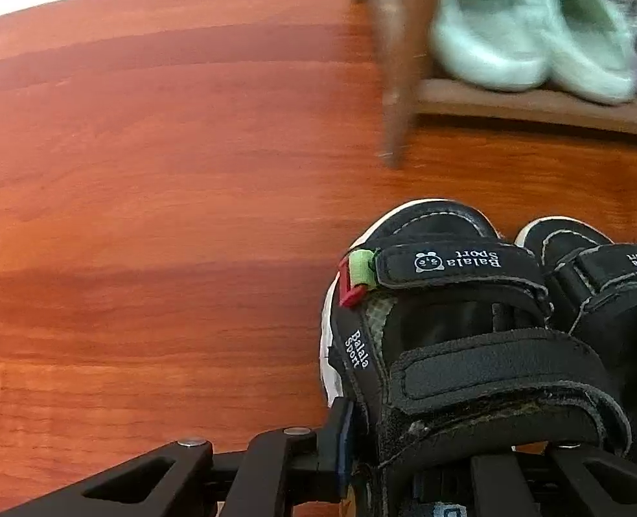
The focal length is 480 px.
If I'm looking through this camera, how far away is the spot at pixel (547, 197), in cm? Answer in a sentence. -> It's about 31.4 cm away.
Quick one: depth of the spot at pixel (157, 471), in cm? Tell me briefly. -> Roughly 8.4 cm.
Of the spot at pixel (46, 446) and the spot at pixel (44, 99), which one is farther from the camera? Answer in a sentence. -> The spot at pixel (44, 99) is more distant.
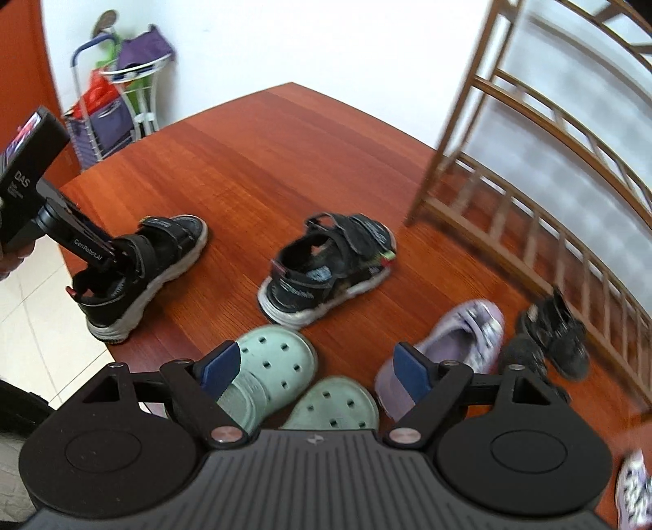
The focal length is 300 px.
If I'm looking through this camera, how far away is the spot at pixel (220, 442), in cm? Answer in a sentence. -> It's about 5.3 cm away.
Quick one: depth of the spot at pixel (196, 91), in cm? Tell me briefly. -> Roughly 105.3 cm.
Of the spot at pixel (354, 97) and the spot at pixel (347, 263), which one is farther from the camera? Answer in a sentence. -> The spot at pixel (354, 97) is more distant.
